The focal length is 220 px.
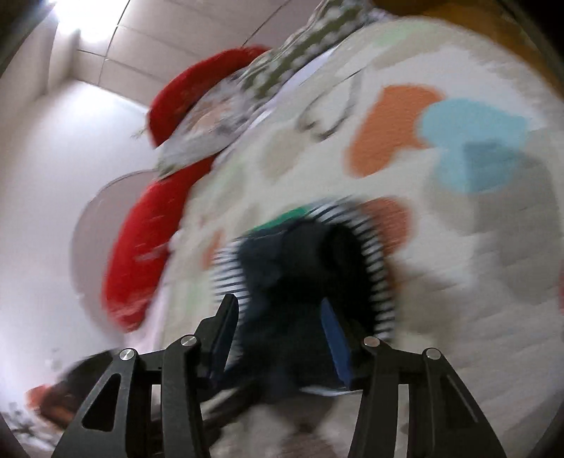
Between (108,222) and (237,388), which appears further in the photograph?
(108,222)

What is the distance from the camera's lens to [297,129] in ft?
0.965

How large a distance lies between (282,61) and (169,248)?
0.754 meters

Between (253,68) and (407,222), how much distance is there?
1.822 feet

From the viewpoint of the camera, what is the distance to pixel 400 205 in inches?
5.23

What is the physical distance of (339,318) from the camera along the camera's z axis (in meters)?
0.091

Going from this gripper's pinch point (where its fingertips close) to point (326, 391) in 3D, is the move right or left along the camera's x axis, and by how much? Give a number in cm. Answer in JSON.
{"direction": "right", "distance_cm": 2.7}

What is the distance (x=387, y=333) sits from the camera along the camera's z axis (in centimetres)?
11.0

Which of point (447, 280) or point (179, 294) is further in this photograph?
point (179, 294)

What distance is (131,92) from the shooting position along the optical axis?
1562mm

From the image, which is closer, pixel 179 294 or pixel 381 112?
pixel 381 112

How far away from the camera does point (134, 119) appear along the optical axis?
1705 millimetres

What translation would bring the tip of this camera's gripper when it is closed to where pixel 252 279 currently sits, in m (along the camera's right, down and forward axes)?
(-0.017, -0.013, 0.006)

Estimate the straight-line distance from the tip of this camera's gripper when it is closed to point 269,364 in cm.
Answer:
3.9

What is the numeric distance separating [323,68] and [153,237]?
2.518 feet

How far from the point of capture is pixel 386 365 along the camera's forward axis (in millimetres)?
60

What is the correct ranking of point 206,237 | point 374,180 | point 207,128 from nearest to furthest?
point 374,180, point 206,237, point 207,128

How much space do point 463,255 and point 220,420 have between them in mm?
180

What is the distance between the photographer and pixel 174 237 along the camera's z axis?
2.430 ft

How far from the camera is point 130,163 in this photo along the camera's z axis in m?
1.603

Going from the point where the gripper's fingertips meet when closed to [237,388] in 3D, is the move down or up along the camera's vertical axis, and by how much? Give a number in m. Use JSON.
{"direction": "down", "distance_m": 0.059}

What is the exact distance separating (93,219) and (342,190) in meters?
1.882

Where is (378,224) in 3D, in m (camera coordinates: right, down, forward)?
(0.072, -0.012, 0.144)

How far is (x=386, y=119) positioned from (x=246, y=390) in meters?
0.246

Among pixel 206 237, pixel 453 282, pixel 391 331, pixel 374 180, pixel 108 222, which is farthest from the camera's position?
pixel 108 222

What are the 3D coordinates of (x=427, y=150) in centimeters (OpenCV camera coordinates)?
(11.0, -6.8, 12.1)

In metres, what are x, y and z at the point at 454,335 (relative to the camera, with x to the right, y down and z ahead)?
(0.094, 0.050, 0.079)
